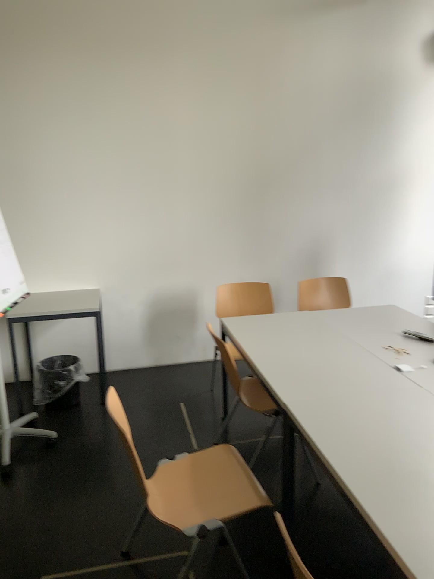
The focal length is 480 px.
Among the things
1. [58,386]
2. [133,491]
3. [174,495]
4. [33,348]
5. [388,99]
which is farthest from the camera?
[388,99]

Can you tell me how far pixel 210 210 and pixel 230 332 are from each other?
5.08 feet

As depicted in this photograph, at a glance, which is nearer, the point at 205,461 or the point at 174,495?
the point at 174,495

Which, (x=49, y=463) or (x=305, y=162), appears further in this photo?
(x=305, y=162)

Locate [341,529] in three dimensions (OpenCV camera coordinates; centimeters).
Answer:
(57, 112, 219)

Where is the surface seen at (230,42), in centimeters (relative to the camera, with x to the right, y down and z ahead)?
(11, -187, 376)

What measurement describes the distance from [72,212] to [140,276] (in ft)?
2.40

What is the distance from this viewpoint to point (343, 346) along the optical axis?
98.3 inches

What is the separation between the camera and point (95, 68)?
3564 mm

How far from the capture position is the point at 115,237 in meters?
3.87

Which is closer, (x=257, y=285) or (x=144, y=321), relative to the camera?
(x=257, y=285)

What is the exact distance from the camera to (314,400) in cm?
188

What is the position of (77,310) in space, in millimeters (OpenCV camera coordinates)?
(-1021, 196, 3535)

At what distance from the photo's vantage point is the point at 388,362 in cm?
227

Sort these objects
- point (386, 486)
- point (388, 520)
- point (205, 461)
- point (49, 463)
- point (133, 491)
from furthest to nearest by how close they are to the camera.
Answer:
point (49, 463)
point (133, 491)
point (205, 461)
point (386, 486)
point (388, 520)

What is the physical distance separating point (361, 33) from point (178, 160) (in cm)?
185

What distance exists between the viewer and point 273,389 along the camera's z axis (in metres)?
2.01

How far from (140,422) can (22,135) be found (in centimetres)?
224

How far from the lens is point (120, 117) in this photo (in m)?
3.68

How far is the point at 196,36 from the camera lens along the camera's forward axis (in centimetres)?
369

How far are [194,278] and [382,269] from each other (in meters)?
1.75

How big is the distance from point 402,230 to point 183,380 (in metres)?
2.40

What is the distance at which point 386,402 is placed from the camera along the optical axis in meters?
1.87
